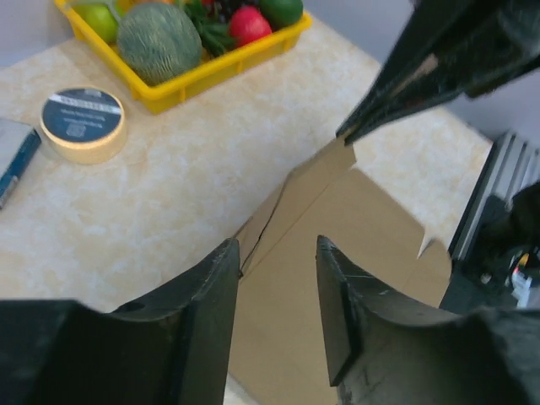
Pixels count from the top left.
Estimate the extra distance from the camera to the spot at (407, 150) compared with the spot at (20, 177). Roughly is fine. roughly 21 cm
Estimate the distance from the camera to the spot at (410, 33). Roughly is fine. roughly 16 cm
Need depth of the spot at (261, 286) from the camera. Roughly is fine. roughly 43 cm
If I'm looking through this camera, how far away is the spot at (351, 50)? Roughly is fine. roughly 72 cm
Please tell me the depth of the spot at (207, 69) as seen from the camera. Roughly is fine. roughly 50 cm
